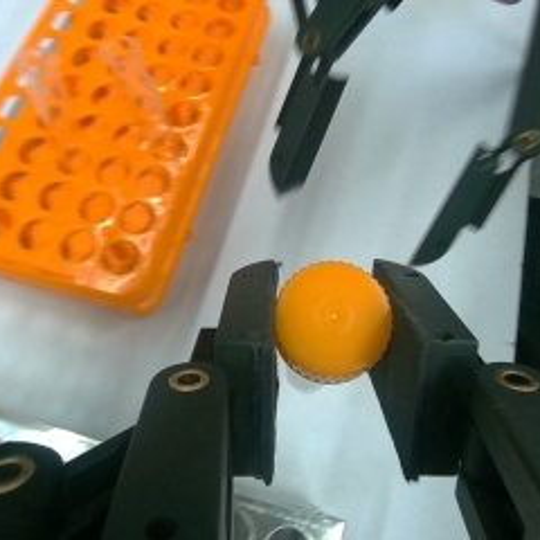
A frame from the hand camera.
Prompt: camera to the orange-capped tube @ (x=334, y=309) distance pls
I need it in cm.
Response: The camera is 8.3 centimetres from the orange-capped tube @ (x=334, y=309).

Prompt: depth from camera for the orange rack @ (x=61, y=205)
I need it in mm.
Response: It's 252 millimetres away.

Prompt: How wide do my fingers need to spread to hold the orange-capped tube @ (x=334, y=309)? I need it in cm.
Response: Maybe 2.0 centimetres.

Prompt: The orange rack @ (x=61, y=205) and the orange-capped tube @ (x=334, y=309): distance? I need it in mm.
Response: roughly 211 millimetres

